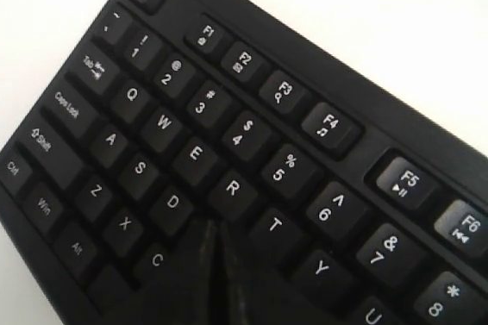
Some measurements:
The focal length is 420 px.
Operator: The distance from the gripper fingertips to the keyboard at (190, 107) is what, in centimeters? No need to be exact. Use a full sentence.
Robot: The gap from the gripper tips to the keyboard at (190, 107) is around 6 cm.
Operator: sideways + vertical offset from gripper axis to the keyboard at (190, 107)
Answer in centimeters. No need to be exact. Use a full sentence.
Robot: To line the gripper up with the keyboard at (190, 107) in its own frame, it should move 1 cm to the left and 3 cm up.
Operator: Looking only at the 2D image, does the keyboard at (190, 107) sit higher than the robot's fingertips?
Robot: Yes.
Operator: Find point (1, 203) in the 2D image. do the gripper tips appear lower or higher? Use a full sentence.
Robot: In the 2D image, the gripper tips appear lower than point (1, 203).
